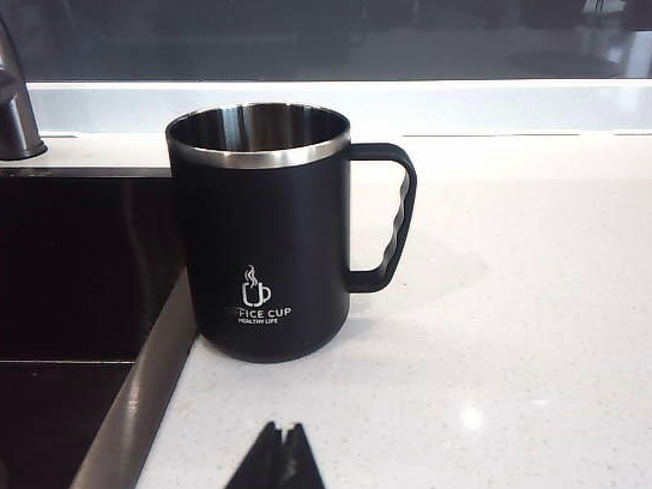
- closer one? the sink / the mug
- The mug
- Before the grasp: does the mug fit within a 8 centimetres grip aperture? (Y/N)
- N
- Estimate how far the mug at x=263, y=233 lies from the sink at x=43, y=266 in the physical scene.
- 36.2 centimetres
